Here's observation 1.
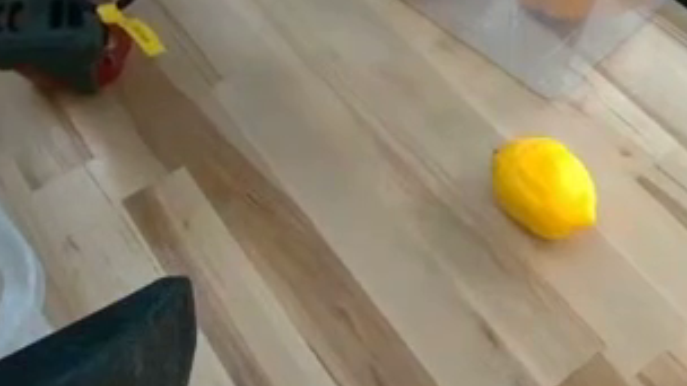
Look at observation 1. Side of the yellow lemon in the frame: right.
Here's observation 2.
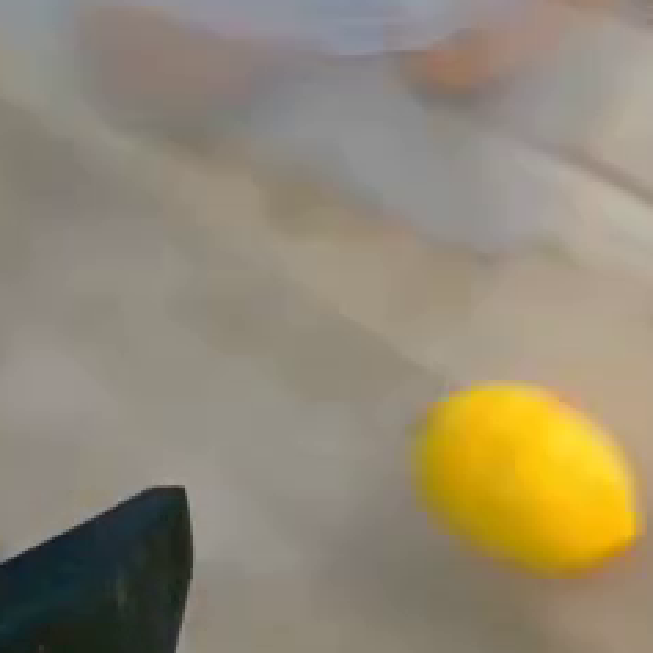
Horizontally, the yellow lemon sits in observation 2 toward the right.
